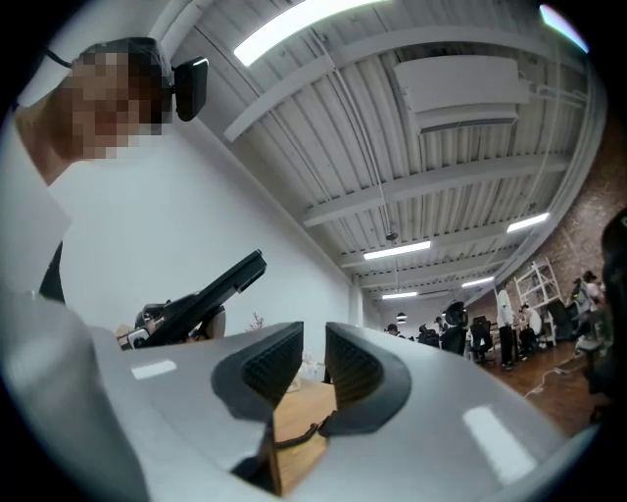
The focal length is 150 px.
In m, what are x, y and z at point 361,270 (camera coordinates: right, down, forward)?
(1.422, 0.601, 4.402)

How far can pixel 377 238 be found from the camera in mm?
3167

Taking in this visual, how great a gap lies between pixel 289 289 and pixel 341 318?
2.034 m

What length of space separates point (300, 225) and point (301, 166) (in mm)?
937

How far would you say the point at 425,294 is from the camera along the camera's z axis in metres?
4.400

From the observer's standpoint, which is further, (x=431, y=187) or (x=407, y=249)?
(x=407, y=249)

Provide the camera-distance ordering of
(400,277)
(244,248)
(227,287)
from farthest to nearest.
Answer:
(400,277) → (244,248) → (227,287)

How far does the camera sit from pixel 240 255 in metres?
1.540

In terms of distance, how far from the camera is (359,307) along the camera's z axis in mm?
3998

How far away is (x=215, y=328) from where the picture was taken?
147 mm

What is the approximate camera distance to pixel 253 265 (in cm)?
16.3

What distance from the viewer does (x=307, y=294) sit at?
247.4 centimetres

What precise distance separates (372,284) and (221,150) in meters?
4.772

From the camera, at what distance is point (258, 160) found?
1.808m

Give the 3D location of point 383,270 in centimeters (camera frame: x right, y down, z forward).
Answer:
(206.4, 59.6, 424.5)

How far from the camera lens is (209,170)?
129.0cm

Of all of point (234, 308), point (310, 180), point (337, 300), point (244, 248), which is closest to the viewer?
point (234, 308)

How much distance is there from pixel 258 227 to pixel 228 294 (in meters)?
1.813

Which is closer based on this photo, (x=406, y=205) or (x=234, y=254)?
(x=234, y=254)

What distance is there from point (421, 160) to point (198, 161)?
8.946 feet

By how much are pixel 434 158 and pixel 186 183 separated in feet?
9.668

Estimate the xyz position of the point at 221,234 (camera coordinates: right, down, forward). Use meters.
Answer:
(-0.973, -0.163, 1.380)

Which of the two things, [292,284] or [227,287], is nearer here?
[227,287]
